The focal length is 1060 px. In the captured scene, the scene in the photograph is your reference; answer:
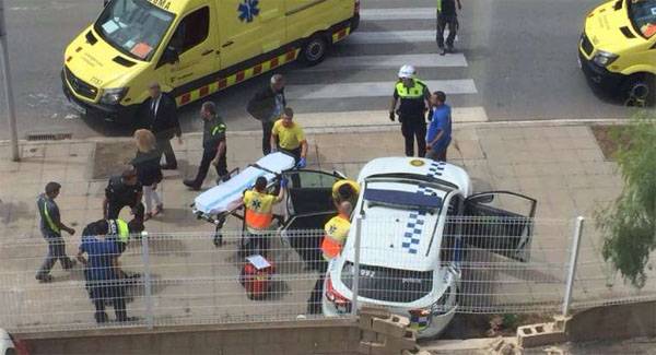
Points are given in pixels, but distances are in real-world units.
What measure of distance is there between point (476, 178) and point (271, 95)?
119 inches

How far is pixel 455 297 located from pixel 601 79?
664 centimetres

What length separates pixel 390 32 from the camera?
18.9 m

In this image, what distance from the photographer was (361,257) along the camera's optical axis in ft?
35.7

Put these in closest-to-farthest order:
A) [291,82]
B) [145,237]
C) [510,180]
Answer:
1. [145,237]
2. [510,180]
3. [291,82]

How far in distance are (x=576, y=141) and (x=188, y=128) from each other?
5.72 m

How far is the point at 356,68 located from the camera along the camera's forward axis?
58.0 ft

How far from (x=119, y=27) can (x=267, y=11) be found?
225 cm

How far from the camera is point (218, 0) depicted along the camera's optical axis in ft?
51.5

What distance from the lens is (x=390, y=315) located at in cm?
1076

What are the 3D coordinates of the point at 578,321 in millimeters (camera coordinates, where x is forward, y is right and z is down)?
(11086, 2613, 1503)

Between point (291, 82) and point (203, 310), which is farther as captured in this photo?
point (291, 82)

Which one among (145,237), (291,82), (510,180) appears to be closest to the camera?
(145,237)

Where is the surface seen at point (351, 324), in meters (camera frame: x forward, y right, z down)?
(10.88, 0.24, 1.51)

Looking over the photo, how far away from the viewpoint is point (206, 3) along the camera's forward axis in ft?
51.2

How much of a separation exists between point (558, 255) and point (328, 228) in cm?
240

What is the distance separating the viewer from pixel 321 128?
15922 millimetres

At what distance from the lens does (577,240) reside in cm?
1059

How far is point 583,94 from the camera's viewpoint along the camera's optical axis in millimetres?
16906

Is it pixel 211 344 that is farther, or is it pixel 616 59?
pixel 616 59

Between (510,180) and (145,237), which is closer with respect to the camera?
(145,237)

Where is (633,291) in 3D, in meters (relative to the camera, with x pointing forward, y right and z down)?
(11.29, 3.24, 1.21)

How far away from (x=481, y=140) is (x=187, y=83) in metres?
4.43
